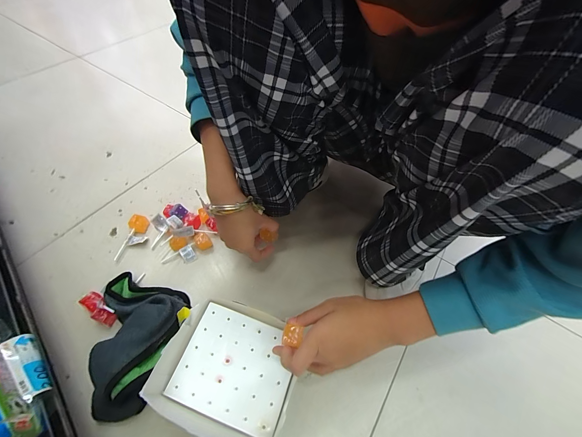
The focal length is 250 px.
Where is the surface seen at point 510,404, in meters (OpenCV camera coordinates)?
(0.318, 0.269, 0.362)

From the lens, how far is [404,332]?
26.3 cm

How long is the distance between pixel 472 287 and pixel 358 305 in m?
0.11

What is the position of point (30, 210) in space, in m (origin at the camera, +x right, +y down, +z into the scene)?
(-0.512, -0.016, 0.503)

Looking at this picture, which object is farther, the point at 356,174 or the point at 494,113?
the point at 356,174

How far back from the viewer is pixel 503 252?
24.9cm

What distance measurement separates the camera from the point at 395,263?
0.30 meters

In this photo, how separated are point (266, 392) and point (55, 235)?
48.2 centimetres

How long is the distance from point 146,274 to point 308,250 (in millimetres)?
290

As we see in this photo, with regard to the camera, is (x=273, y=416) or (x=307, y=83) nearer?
(x=307, y=83)

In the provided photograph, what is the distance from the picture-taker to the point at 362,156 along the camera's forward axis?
1.488 ft

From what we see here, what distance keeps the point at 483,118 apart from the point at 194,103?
331mm

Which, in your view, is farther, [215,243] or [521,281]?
[215,243]

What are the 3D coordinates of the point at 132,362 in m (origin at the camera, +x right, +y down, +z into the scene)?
(-0.197, 0.179, 0.315)

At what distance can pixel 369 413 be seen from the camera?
0.35 metres

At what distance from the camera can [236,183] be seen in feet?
1.14

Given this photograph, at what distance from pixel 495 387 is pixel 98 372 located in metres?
0.55

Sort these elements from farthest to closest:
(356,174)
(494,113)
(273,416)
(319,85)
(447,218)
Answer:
(356,174), (273,416), (319,85), (447,218), (494,113)

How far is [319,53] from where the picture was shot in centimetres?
20.3

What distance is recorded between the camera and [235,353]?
1.146ft

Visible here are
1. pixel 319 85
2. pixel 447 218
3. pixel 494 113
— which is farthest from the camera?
pixel 319 85

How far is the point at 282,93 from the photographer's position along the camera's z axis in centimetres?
23.1

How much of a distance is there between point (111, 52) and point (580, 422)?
1.52 metres
